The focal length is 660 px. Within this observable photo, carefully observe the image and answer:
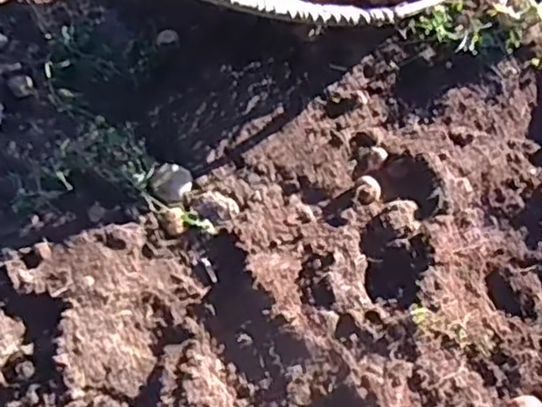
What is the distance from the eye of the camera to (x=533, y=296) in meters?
0.996

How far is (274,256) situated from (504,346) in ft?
1.186

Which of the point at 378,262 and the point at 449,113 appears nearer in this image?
the point at 378,262

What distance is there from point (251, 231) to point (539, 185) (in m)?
0.486

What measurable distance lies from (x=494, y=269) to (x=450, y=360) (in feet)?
0.576

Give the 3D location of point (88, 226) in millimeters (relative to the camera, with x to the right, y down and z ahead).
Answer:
(-263, 33, 973)

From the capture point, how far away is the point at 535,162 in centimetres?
109.9

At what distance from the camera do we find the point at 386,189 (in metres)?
1.040

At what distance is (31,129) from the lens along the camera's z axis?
41.11 inches

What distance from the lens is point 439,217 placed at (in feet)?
3.250

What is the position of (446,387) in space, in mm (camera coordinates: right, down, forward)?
(248, 259, 911)

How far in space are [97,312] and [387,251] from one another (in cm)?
42.4

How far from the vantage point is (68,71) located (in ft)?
3.602

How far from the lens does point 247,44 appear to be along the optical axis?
3.676ft

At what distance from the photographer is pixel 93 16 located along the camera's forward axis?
1.139 metres

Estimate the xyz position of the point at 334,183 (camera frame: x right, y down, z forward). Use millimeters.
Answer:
(103, -32, 1044)

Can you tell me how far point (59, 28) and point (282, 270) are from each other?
560 mm

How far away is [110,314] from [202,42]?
0.480m

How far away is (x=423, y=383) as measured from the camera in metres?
0.911

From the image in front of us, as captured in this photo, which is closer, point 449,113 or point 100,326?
point 100,326
